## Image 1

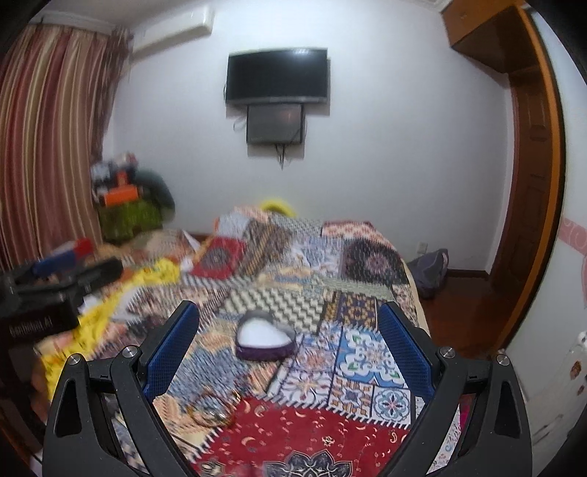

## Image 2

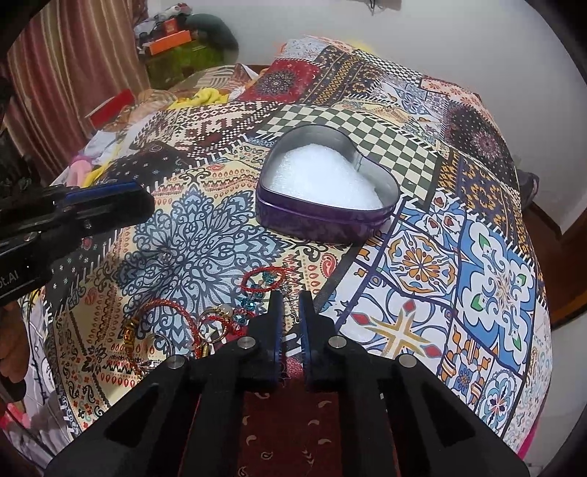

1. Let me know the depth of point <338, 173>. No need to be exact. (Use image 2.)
17 centimetres from the camera.
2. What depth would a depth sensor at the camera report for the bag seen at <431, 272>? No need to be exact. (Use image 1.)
It's roughly 135 centimetres from the lens.
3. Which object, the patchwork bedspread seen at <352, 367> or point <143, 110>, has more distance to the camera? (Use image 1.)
Point <143, 110>, by depth.
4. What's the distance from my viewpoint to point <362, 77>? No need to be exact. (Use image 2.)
44 centimetres.
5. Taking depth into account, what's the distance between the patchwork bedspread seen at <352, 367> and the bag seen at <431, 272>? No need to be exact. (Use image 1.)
Roughly 139 centimetres in a straight line.
